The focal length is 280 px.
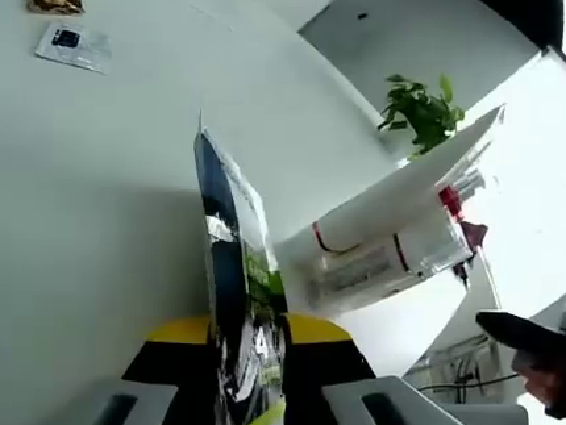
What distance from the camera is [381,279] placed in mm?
178

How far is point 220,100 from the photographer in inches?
10.35

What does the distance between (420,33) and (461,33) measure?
0.47 m

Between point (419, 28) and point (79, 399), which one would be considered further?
point (419, 28)

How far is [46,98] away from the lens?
0.375 ft

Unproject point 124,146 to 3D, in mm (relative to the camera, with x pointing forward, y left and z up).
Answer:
(150, 99, 40)

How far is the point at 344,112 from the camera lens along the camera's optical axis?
698 mm

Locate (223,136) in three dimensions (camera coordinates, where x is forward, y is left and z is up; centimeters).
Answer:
(23.5, 5.2, 6.7)

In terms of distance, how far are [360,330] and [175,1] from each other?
1.688 ft

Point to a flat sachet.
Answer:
(237, 308)

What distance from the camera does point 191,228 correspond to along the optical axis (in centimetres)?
16.3

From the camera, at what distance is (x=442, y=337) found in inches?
72.41

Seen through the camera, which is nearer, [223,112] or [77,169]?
[77,169]

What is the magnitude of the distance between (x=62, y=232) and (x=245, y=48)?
43.2 centimetres

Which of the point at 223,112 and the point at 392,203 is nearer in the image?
the point at 392,203

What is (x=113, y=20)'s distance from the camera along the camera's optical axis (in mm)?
193

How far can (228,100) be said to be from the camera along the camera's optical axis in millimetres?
274

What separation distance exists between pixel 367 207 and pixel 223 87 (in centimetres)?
20.8
